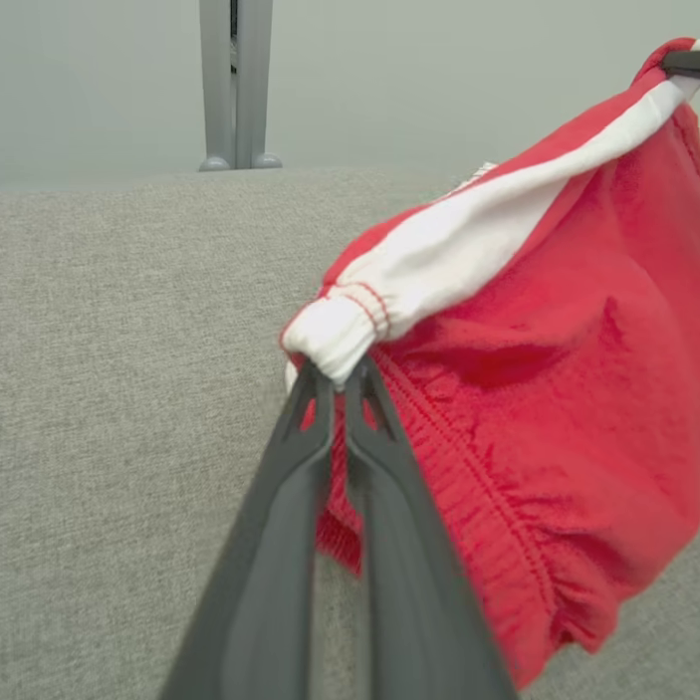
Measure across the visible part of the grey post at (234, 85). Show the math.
Actual size ≈ 7.5 cm
Endpoints: (204, 86), (267, 85)
Size in the image = √((267 - 204)² + (86 - 85)²) = 63 px
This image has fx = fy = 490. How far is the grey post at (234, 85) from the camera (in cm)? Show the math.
Distance = focal length × actual size / size in the image = 490 × 7.5 / 63 = 58.3 cm
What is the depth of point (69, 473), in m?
0.152
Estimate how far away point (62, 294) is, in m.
0.208
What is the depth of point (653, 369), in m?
0.154
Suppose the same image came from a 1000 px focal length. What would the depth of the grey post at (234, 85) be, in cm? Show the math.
Distance = focal length × actual size / size in the image = 1000 × 7.5 / 63 = 119.0 cm
